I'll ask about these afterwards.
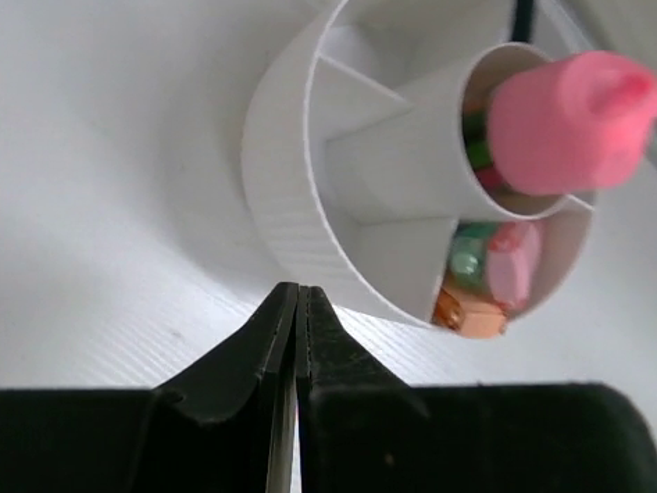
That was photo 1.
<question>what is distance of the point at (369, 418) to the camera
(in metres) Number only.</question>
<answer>0.033</answer>
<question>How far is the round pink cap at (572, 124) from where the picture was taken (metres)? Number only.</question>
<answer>0.152</answer>
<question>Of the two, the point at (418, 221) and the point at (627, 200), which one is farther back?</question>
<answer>point at (627, 200)</answer>
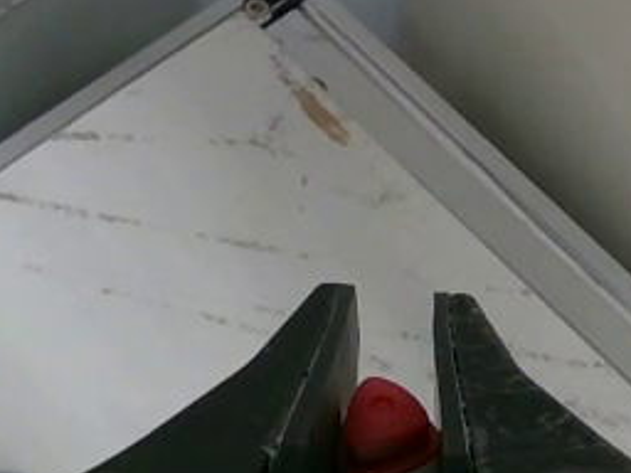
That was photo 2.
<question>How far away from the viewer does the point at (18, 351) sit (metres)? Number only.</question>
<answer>0.344</answer>
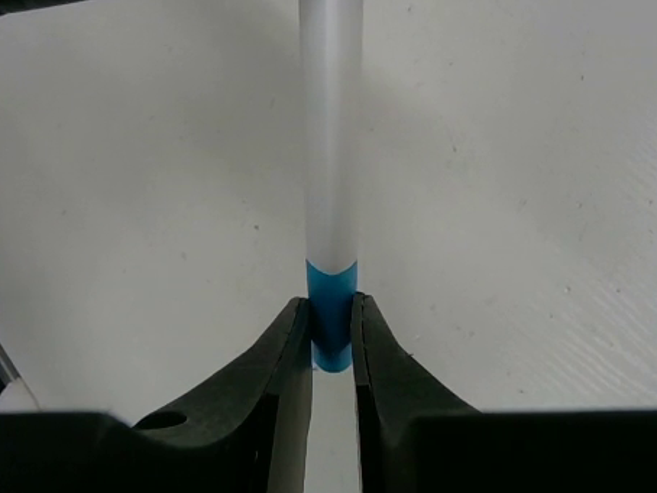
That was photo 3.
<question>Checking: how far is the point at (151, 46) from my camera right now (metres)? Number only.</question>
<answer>0.379</answer>
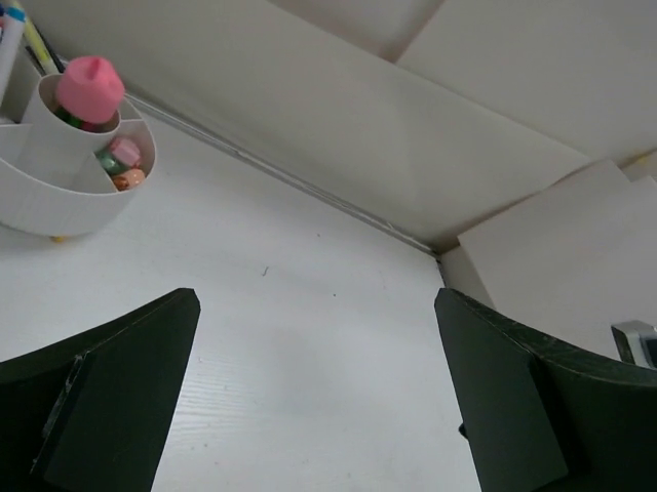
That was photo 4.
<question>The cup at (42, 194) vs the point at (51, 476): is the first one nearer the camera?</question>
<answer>no</answer>
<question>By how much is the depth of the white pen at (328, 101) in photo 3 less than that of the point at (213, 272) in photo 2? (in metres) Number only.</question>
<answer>0.243</answer>
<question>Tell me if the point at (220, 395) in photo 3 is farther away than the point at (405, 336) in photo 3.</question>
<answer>no</answer>
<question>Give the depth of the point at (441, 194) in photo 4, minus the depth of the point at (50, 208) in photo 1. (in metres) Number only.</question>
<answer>0.646</answer>
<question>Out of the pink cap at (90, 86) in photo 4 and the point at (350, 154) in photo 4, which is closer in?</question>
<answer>pink cap at (90, 86) in photo 4</answer>
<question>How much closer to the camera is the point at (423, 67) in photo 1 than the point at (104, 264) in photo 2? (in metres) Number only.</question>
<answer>0.079</answer>
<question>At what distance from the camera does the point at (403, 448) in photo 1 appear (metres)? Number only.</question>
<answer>0.032</answer>
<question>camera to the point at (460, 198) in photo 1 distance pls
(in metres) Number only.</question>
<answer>0.196</answer>
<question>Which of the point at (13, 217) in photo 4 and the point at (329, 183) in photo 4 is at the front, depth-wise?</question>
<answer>point at (13, 217) in photo 4</answer>
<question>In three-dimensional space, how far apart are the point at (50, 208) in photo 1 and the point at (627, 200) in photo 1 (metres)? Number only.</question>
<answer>0.381</answer>
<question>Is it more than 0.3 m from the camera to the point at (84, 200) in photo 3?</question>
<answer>yes</answer>
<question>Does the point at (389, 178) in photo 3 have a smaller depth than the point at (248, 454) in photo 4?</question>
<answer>yes</answer>
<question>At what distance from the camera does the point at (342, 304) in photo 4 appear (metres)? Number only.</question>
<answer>0.650</answer>
